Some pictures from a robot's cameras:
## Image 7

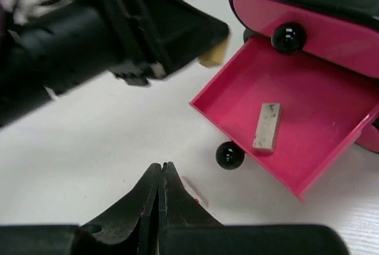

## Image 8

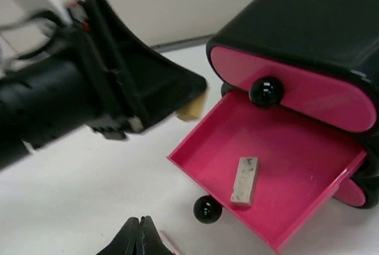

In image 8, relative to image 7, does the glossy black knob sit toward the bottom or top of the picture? bottom
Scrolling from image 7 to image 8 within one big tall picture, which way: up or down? up
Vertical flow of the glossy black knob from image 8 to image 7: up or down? up
